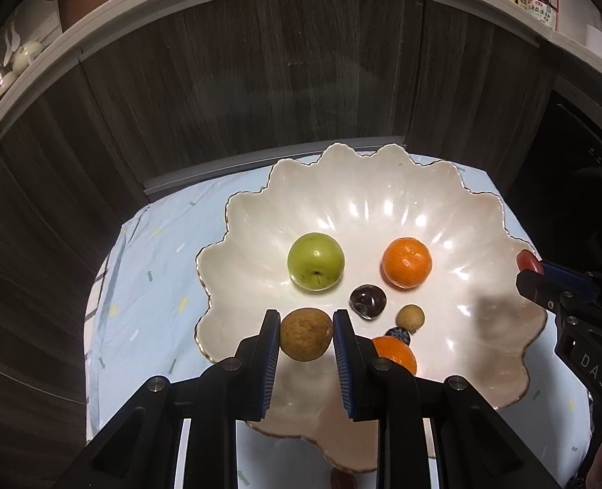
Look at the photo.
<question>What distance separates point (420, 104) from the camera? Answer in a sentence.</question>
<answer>The photo places point (420, 104) at a depth of 41.2 cm.</answer>
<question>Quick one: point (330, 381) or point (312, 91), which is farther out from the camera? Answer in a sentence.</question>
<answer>Between point (312, 91) and point (330, 381), the one lying at greater depth is point (312, 91).</answer>
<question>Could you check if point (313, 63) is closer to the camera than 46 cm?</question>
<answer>yes</answer>
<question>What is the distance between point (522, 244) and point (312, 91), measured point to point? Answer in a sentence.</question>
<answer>The real-world distance between point (522, 244) and point (312, 91) is approximately 38.9 cm.</answer>
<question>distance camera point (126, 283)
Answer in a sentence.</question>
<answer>The distance from the camera to point (126, 283) comes out to 24.8 cm.</answer>
